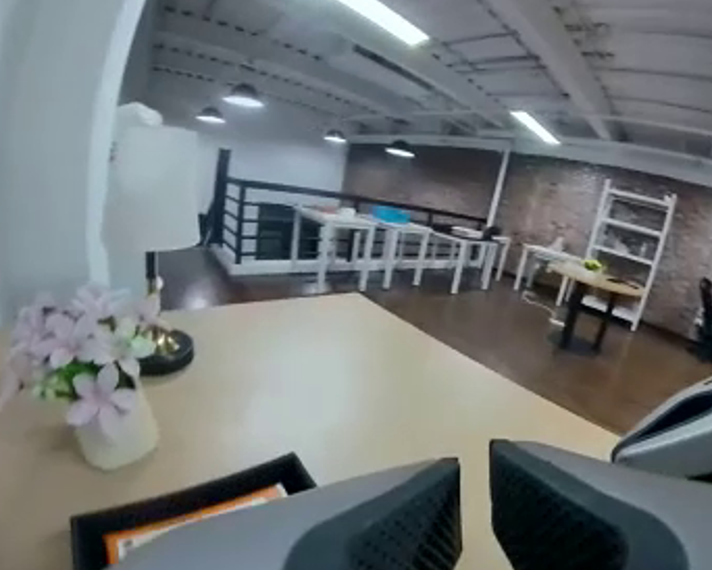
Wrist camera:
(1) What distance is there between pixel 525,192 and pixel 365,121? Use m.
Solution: I'd say 3.372 meters.
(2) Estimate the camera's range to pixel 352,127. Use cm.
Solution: Depth: 598.9 centimeters.
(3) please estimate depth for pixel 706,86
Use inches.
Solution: 60.2 inches, roughly.
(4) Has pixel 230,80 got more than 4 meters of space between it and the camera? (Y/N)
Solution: Y
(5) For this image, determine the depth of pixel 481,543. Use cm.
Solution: The camera is 26.3 centimeters from pixel 481,543.
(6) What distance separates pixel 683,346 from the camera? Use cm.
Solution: Approximately 288.9 centimeters.
